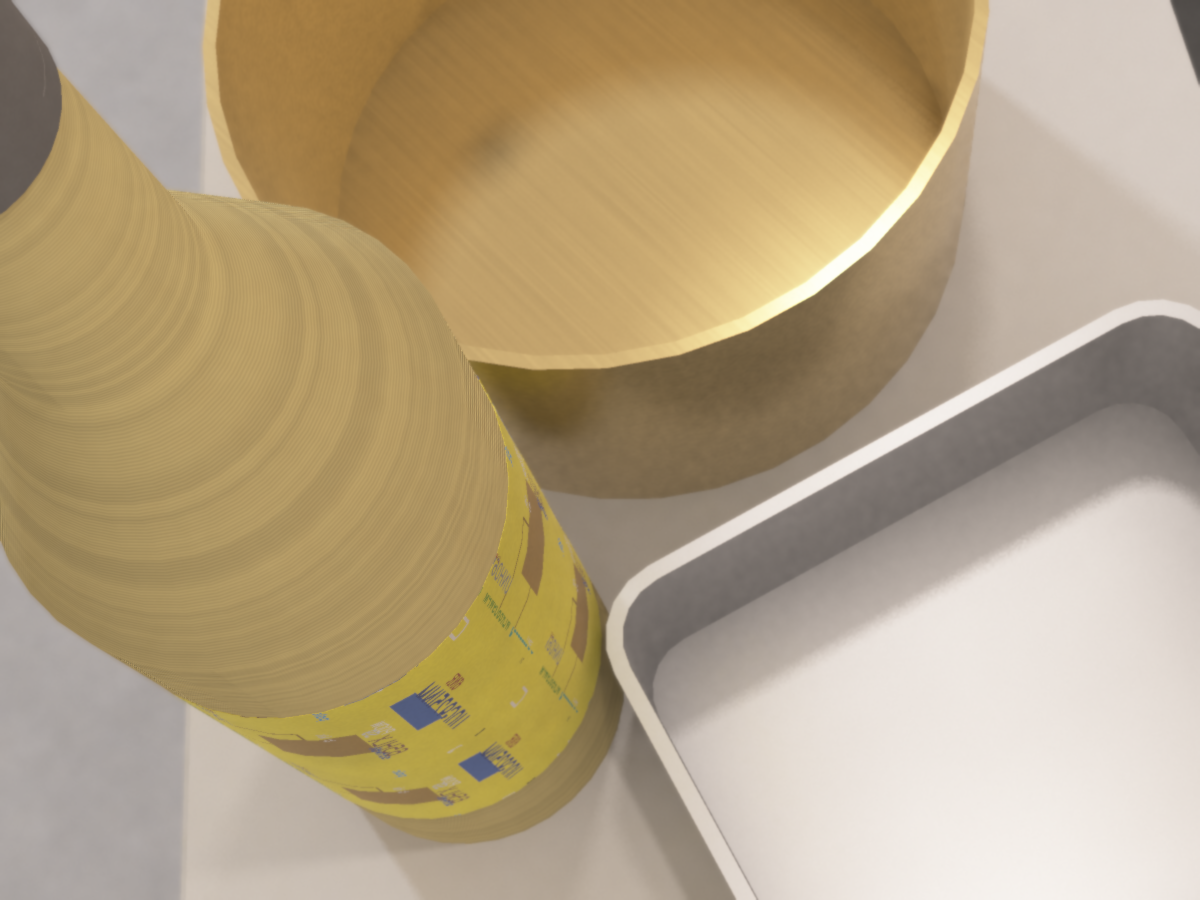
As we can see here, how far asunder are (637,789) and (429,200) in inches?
6.41

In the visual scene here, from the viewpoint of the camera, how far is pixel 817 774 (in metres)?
0.457

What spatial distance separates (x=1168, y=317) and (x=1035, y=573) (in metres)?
0.073

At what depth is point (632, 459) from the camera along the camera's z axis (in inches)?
17.98

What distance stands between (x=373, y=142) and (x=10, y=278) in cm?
31.4

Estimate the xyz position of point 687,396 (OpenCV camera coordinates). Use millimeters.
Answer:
(18, -11, 420)

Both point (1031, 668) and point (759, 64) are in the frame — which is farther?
point (759, 64)

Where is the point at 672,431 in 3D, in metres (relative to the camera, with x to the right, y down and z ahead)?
(0.016, -0.004, 0.440)

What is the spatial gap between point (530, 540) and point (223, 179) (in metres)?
0.220

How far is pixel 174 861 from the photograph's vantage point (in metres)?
1.407

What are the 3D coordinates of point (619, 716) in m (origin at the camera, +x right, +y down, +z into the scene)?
(0.005, 0.063, 0.470)

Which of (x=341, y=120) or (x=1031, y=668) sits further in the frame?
(x=341, y=120)

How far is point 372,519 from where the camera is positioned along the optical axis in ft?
0.935

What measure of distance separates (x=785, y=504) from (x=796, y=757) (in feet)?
0.230

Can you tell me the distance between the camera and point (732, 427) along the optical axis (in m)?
0.448

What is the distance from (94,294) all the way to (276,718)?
115 mm

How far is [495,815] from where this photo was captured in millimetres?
440

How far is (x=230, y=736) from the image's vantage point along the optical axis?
483 mm

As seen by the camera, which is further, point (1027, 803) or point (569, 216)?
point (569, 216)

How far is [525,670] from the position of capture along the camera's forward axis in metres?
0.374

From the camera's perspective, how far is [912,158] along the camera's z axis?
503 mm
